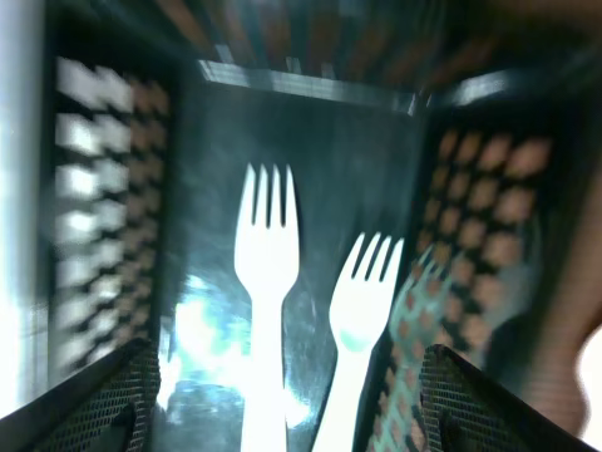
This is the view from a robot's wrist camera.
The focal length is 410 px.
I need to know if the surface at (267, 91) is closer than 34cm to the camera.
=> Yes.
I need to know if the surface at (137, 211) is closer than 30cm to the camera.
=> Yes.
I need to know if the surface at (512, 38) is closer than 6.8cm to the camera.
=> No.
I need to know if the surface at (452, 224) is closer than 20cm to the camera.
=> Yes.
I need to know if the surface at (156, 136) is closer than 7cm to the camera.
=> No.
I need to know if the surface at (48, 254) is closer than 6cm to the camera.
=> No.
